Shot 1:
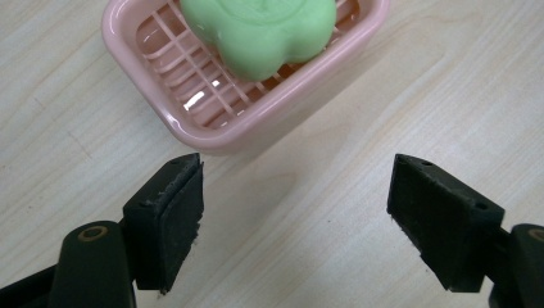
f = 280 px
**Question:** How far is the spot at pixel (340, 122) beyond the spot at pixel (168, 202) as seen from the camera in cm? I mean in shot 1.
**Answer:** Roughly 8.7 centimetres farther from the camera.

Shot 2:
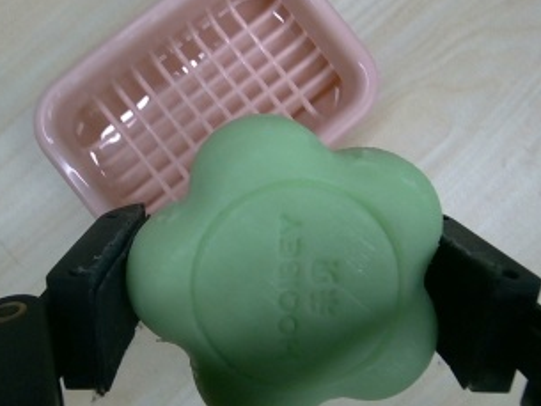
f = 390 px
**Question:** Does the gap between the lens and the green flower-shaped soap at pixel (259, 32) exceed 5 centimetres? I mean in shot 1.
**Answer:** Yep

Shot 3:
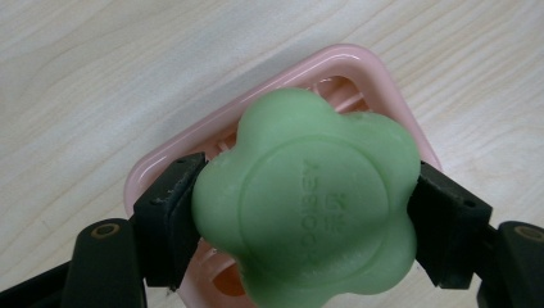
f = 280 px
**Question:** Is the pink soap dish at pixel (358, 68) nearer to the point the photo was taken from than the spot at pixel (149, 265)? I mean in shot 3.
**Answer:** Nope

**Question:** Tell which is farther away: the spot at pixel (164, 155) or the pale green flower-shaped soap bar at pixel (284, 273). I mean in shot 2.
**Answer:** That would be the spot at pixel (164, 155).

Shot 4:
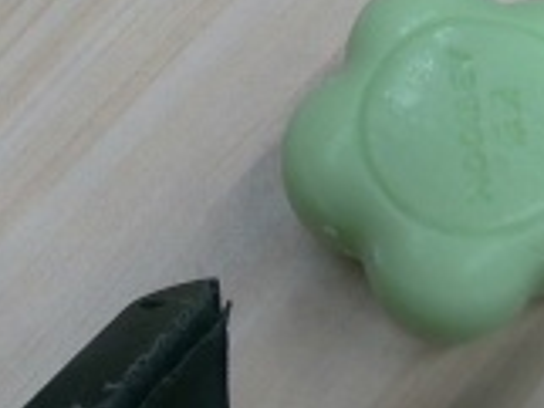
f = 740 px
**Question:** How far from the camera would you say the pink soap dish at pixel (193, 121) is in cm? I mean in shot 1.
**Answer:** 12.9 centimetres.

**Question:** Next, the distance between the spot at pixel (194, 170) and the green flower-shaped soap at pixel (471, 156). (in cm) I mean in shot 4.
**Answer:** My estimate is 6.8 centimetres.

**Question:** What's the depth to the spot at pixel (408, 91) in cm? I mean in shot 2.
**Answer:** Roughly 18.8 centimetres from the viewpoint.

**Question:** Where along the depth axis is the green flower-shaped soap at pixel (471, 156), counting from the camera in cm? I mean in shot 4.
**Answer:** 11.6 centimetres, roughly.

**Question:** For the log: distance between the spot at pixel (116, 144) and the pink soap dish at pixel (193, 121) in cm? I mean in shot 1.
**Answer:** About 5.5 centimetres, straight-line.

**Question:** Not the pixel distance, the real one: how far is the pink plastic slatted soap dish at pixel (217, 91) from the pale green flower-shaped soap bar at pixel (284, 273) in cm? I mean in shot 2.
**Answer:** Straight line: 12.0 centimetres.

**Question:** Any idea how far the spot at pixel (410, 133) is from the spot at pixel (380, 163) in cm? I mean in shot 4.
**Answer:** About 0.7 centimetres.

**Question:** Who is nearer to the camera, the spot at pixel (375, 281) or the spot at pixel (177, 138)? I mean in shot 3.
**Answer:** Pretty sure it's the spot at pixel (375, 281).

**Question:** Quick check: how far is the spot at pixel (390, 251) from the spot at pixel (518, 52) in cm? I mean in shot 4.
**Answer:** About 4.0 centimetres.

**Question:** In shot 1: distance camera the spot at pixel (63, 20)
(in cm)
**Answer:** Close to 15.4 centimetres.

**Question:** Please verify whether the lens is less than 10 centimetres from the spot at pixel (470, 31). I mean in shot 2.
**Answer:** Nope

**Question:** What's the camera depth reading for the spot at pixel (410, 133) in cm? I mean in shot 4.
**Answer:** Its depth is about 11.9 centimetres.

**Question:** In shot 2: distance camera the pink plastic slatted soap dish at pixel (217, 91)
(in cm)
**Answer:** 16.9 centimetres.

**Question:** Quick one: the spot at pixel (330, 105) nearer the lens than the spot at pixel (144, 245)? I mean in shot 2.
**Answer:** Nope

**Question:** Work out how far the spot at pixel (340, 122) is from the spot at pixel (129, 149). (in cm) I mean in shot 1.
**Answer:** Around 11.9 centimetres.

